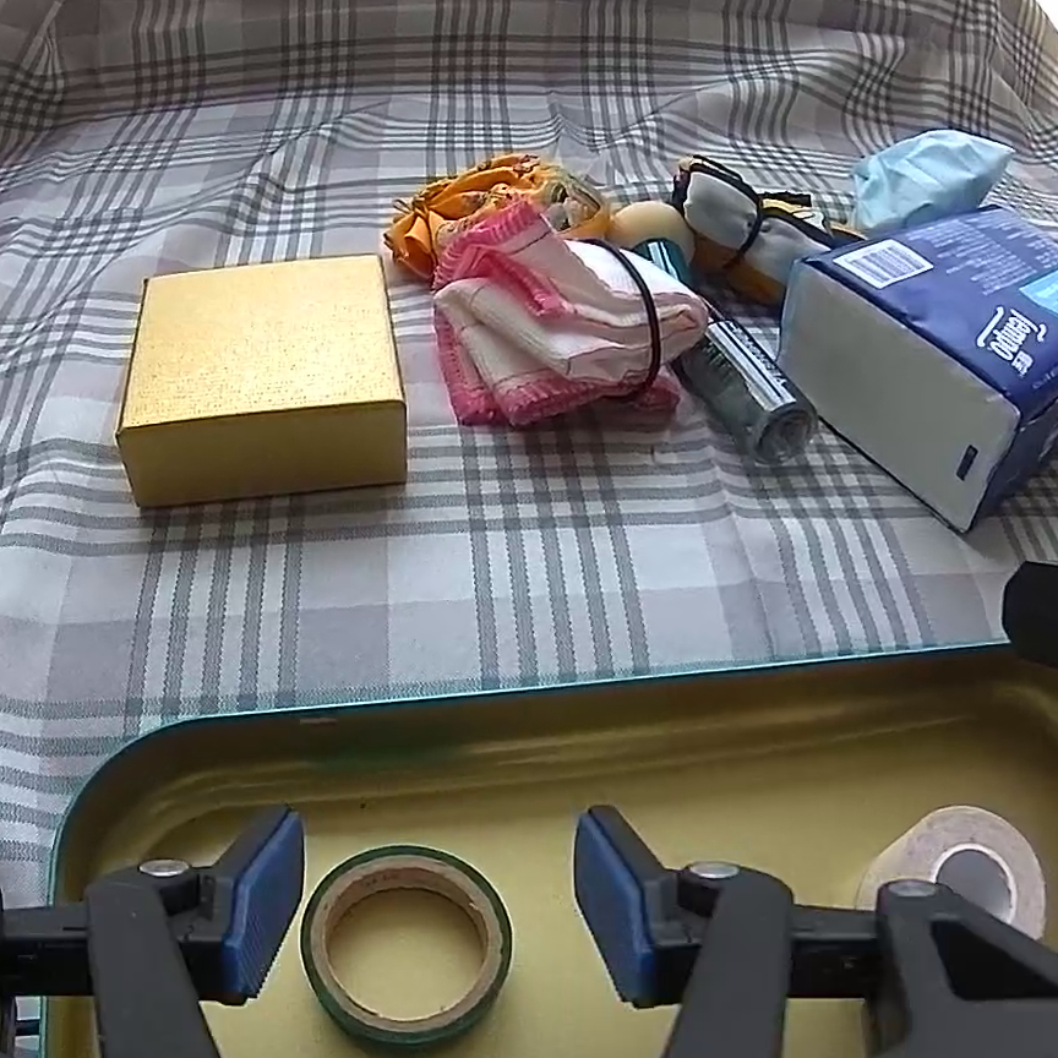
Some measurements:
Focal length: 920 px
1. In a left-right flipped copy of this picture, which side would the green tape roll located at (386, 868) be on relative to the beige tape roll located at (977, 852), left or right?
Right.
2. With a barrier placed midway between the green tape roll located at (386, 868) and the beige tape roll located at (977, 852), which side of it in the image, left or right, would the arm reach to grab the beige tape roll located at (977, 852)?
Right.
